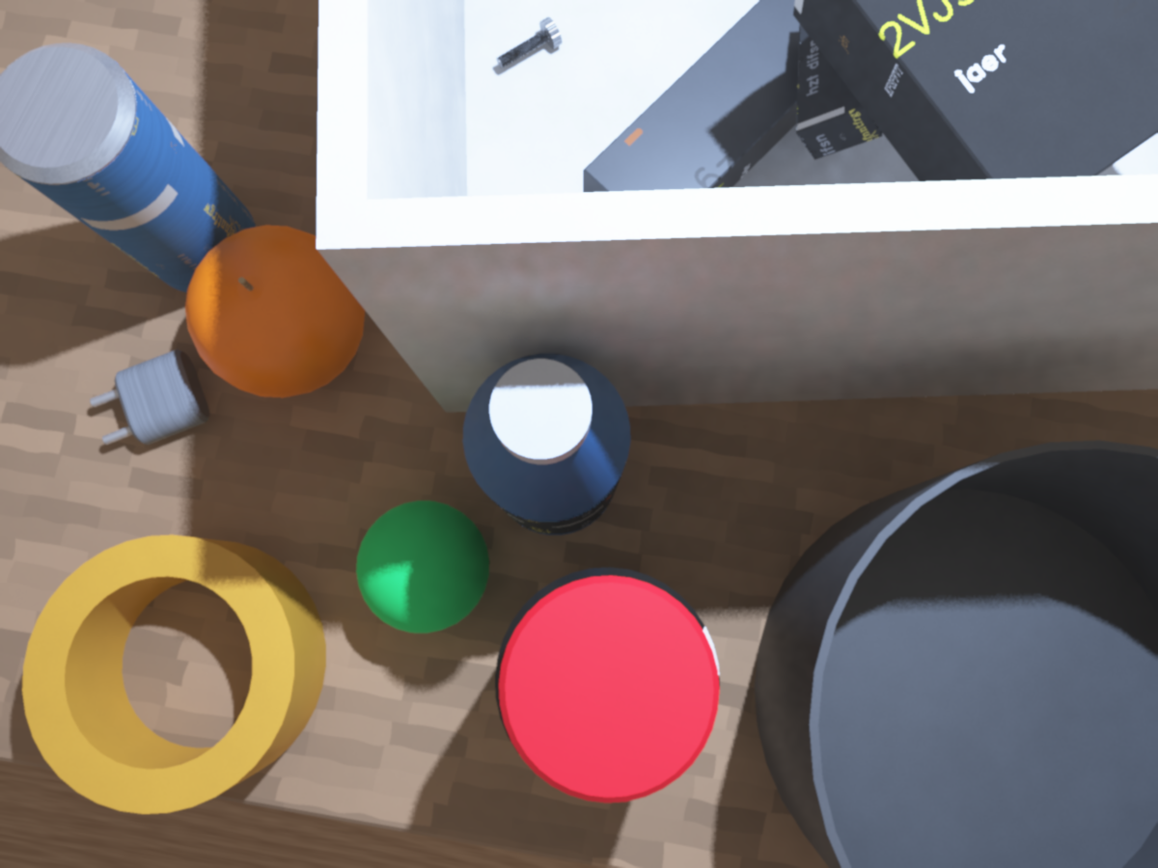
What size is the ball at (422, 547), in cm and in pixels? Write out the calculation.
Real size ≈ 5.5 cm
Endpoints: (422, 501), (422, 633)
Size in pixels = 633 - 501 = 132 px
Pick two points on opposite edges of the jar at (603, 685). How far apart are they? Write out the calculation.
Real size ≈ 6.6 cm
Endpoints: (495, 685), (719, 685)
Size in pixels = 719 - 495 = 224 px
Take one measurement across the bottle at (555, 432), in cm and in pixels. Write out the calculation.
Real size ≈ 5.6 cm
Endpoints: (494, 500), (606, 378)
Size in pixels = sqrt((606 - 494)^2 + (500 - 378)^2) = 166 px
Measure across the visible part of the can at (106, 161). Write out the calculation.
Real size ≈ 10.3 cm
Endpoints: (12, 63), (201, 260)
Size in pixels = sqrt((201 - 12)^2 + (260 - 63)^2) = 273 px
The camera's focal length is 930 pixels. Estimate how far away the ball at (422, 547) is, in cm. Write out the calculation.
Depth = focal length * real size / size in pixels = 930 * 5.5 / 132 = 38.8 cm
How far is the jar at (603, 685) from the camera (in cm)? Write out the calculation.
Depth = focal length * real size / size in pixels = 930 * 6.6 / 224 = 27.4 cm
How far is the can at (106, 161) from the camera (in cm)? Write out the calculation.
Depth = focal length * real size / size in pixels = 930 * 10.3 / 273 = 35.1 cm
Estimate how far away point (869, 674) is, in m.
0.419
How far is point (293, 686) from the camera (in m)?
0.378
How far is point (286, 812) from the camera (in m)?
1.152
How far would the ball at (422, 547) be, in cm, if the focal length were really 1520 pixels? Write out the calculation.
Depth = focal length * real size / size in pixels = 1520 * 5.5 / 132 = 63.3 cm
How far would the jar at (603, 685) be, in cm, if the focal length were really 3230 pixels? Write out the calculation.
Depth = focal length * real size / size in pixels = 3230 * 6.6 / 224 = 95.2 cm
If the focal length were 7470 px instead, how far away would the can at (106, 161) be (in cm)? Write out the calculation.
Depth = focal length * real size / size in pixels = 7470 * 10.3 / 273 = 281.8 cm
